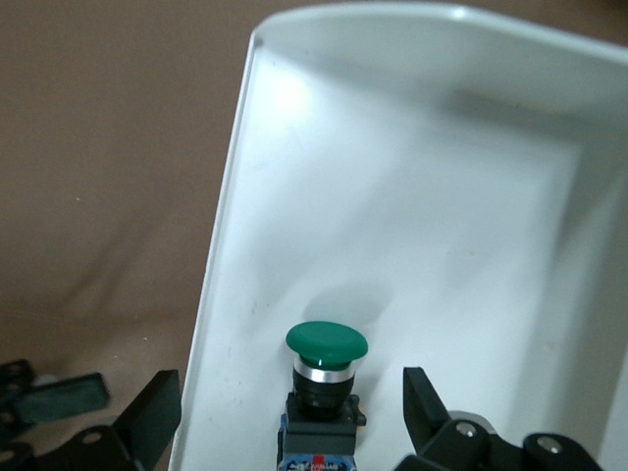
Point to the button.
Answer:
[327, 343]

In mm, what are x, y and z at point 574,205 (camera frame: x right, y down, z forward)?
(142, -17, 207)

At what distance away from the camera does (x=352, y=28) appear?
16.9cm

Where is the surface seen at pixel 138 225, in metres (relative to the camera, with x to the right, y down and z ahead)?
(-0.126, -0.008, 0.268)

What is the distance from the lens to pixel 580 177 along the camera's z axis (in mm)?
207

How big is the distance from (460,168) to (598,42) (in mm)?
182

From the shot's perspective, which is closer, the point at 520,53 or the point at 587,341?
the point at 520,53

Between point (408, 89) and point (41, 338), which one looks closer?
point (408, 89)

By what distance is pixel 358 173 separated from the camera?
0.203 meters

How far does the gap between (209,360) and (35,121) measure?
0.667 feet

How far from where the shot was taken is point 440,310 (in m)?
0.212

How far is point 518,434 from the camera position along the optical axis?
0.208 m

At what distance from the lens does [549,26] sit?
27.5cm

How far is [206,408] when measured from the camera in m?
0.208

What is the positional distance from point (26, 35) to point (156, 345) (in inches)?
8.94

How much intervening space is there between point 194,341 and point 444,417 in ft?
0.455

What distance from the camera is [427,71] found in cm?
19.0

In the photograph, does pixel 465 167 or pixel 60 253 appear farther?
pixel 60 253
